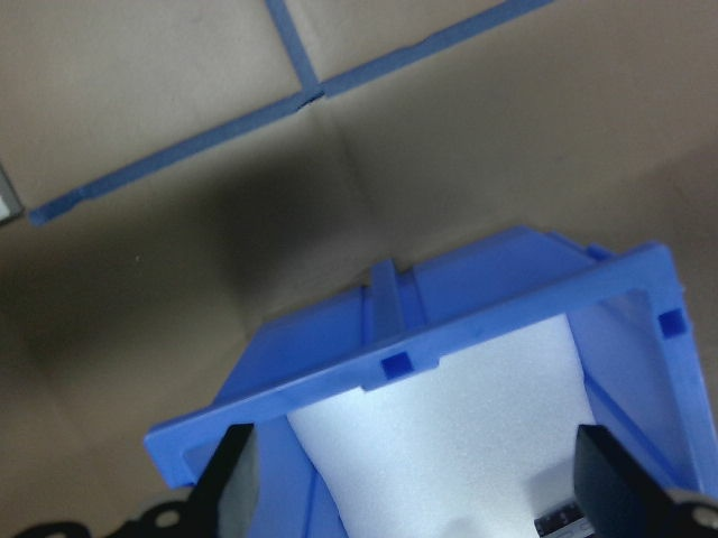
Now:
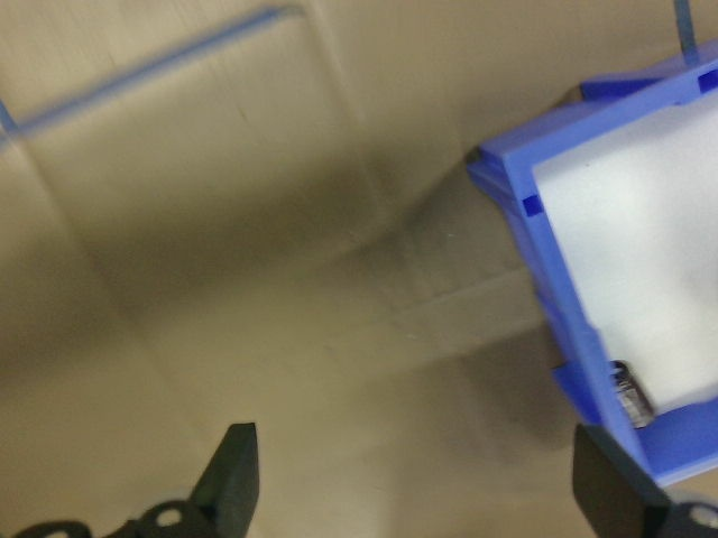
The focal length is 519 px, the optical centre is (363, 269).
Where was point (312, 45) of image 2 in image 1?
out of view
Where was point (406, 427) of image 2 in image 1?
out of view
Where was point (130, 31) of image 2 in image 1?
out of view
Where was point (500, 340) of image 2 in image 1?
out of view
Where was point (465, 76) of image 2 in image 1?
out of view
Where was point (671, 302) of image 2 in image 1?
out of view
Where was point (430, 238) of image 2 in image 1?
out of view
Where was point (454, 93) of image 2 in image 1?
out of view
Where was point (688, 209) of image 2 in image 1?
out of view
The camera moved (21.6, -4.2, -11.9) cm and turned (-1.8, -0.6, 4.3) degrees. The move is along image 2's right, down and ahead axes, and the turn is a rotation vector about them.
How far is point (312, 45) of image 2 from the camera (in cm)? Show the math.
Same point in image 1: out of view, so can't triangulate
Depth ≈ 37.7 cm
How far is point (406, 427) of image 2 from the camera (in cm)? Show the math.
Same point in image 1: out of view, so can't triangulate
Depth ≈ 46.7 cm
